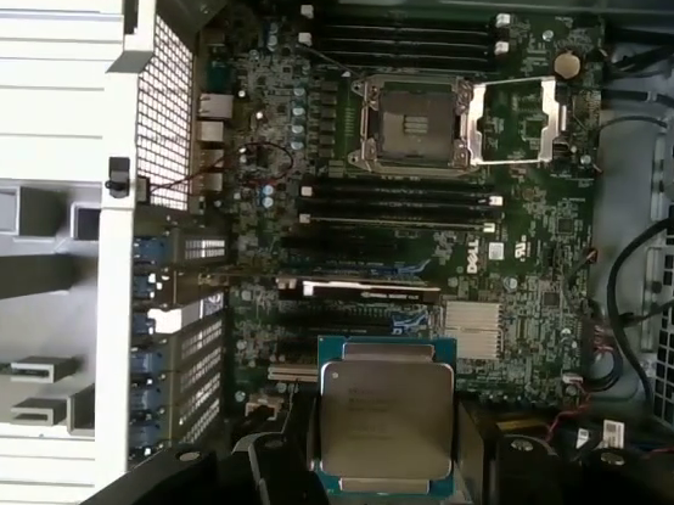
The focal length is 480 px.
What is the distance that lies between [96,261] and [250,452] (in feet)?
1.135

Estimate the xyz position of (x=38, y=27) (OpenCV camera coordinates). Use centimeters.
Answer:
(-25.0, -18.8, 40.8)

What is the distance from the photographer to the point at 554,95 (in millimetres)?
339

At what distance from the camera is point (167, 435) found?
0.277 m

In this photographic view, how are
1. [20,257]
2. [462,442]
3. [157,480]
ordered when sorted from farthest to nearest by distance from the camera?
[20,257] → [462,442] → [157,480]

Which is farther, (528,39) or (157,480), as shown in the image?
(528,39)

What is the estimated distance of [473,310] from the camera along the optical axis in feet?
1.219

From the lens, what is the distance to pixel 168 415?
277 millimetres

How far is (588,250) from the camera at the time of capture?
0.373 m

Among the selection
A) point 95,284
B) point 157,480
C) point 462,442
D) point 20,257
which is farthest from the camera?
point 95,284

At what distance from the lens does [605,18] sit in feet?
1.225

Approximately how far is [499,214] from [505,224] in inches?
0.67

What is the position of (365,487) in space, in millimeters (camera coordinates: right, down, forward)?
(9, 77, 155)

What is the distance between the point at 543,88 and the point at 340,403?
0.293m

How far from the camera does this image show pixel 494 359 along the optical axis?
377mm

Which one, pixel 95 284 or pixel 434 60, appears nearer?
pixel 434 60

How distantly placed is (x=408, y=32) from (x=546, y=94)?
0.115 metres

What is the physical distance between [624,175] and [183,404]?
0.377m

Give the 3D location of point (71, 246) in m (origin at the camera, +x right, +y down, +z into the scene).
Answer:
(-0.222, -0.005, 0.405)

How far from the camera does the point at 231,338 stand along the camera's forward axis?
0.385m

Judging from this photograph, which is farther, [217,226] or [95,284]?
[95,284]

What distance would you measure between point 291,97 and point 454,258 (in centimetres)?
17.9

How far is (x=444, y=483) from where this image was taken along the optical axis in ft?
0.504
